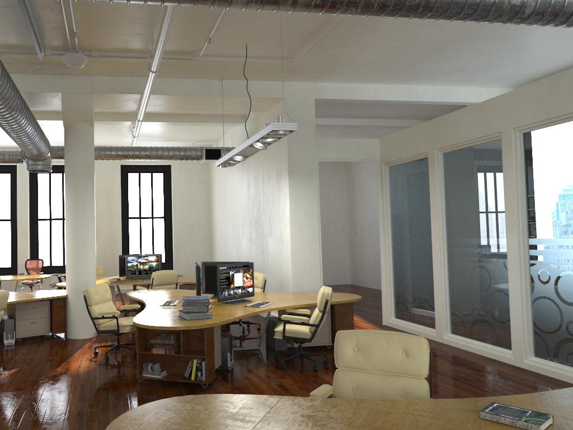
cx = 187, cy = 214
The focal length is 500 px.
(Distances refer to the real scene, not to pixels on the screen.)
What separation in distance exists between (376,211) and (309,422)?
13.2 metres

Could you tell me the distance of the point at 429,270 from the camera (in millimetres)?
7916

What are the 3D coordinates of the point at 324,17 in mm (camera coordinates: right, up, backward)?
(1749, 2510, -6314)

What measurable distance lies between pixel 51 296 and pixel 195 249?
762 cm

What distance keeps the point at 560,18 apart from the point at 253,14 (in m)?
3.22

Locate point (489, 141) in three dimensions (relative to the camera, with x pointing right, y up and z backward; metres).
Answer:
(4.03, 0.98, -6.61)

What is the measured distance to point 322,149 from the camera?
353 inches

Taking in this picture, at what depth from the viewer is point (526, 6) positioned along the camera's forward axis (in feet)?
12.8

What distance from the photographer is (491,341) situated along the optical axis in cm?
665

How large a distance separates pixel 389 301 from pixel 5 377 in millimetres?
6539

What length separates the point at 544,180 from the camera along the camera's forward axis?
5.81m

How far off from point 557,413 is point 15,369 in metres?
5.85

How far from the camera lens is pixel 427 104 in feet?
35.5

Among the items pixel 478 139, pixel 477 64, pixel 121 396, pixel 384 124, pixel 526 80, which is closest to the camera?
pixel 121 396

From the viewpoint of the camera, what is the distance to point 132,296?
8085 millimetres

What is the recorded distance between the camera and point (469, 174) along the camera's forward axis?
701cm

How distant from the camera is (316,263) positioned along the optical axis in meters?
8.86

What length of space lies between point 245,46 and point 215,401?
5.64m

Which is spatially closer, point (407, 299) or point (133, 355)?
point (133, 355)

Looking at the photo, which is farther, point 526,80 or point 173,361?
point 526,80

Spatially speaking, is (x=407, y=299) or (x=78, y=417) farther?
(x=407, y=299)

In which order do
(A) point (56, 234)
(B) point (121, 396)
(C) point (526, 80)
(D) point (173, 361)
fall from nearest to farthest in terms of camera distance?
(B) point (121, 396)
(D) point (173, 361)
(C) point (526, 80)
(A) point (56, 234)

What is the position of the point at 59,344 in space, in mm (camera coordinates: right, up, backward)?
(-2071, -2090, -8007)
